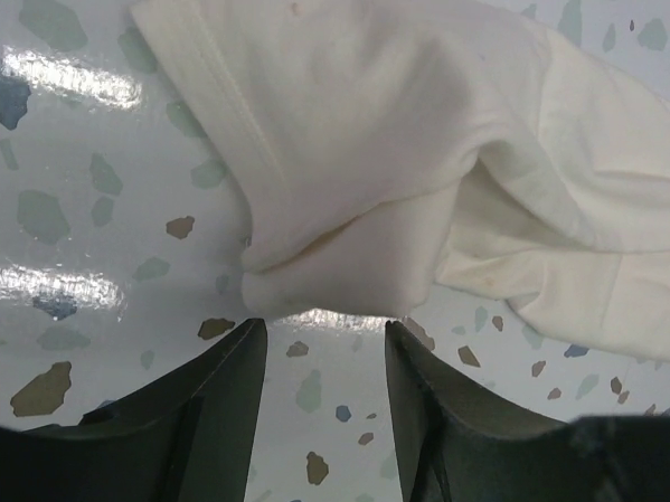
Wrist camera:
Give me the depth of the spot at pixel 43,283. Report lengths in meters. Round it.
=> Roughly 0.16 m
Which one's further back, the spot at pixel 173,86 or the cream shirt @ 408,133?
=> The spot at pixel 173,86
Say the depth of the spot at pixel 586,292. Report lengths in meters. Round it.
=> Roughly 0.25 m
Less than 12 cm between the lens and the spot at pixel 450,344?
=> No
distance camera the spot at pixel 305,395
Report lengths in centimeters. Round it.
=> Roughly 20 cm
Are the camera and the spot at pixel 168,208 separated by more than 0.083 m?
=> Yes
